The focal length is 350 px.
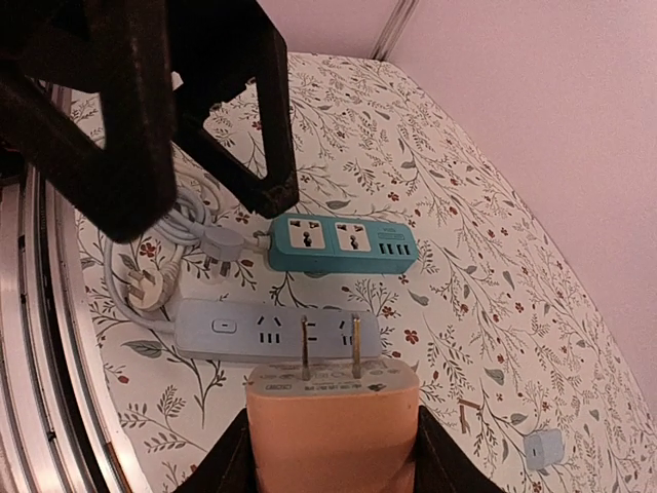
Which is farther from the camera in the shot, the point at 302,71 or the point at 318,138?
the point at 302,71

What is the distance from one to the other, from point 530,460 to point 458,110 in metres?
0.666

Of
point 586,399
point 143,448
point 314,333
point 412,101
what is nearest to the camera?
point 143,448

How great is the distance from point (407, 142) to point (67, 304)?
532 mm

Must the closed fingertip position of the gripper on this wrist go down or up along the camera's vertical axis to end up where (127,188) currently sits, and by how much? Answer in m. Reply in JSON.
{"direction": "up", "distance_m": 0.061}

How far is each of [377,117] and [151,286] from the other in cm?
47.3

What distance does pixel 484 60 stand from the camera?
0.603 meters

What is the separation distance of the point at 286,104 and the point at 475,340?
350mm

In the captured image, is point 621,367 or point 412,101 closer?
point 621,367

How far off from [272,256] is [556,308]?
17.55 inches

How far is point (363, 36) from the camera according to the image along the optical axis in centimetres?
73.7

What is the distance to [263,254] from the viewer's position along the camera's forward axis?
0.339 metres

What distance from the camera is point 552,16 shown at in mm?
455

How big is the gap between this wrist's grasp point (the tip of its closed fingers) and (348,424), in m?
0.027

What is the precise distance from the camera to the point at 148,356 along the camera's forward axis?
0.243m

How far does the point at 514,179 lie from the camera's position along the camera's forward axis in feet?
2.050

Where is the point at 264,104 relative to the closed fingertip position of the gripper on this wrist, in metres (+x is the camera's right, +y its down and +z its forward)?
(-0.026, -0.105, 0.030)

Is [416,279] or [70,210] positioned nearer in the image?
[70,210]

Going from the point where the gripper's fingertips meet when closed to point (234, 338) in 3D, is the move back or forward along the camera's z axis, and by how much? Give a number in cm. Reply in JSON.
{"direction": "forward", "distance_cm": 16.0}

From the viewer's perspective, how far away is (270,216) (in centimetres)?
12.8

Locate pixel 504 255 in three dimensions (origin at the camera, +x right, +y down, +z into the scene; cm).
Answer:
(26.5, 1.7, 48.8)

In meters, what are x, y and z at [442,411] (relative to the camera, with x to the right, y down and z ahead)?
(0.111, 0.165, 0.306)

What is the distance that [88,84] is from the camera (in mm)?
94

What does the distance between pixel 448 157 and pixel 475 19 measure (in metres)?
0.325

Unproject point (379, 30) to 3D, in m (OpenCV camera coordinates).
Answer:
(0.120, -0.521, 0.740)

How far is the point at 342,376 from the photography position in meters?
0.082

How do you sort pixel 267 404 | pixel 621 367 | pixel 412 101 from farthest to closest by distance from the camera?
1. pixel 412 101
2. pixel 621 367
3. pixel 267 404
